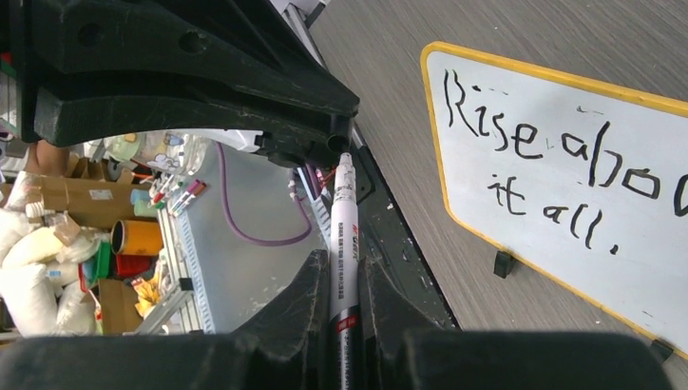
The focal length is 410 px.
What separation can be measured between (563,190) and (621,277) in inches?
3.26

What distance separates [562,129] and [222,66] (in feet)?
0.700

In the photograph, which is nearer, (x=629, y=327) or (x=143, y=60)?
(x=143, y=60)

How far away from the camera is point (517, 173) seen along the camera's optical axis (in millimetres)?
322

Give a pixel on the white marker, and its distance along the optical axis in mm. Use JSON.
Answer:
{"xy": [344, 216], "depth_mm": 150}

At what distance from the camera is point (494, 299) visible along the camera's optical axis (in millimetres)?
430

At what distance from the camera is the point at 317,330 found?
8.5 centimetres

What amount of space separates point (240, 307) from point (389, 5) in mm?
555

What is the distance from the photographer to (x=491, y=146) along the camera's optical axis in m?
0.326

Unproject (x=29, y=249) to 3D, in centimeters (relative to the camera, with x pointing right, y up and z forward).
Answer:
(-205.7, -36.0, 271.1)

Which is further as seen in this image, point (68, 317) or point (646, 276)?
point (68, 317)

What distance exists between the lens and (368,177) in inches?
22.44

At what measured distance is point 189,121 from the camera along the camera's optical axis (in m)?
0.171

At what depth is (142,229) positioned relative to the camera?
280.8cm

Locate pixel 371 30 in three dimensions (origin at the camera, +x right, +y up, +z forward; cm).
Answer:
(4.0, 23.9, 60.8)

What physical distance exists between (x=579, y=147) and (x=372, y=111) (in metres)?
0.356

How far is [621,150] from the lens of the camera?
0.236 meters

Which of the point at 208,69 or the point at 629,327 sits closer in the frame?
the point at 208,69
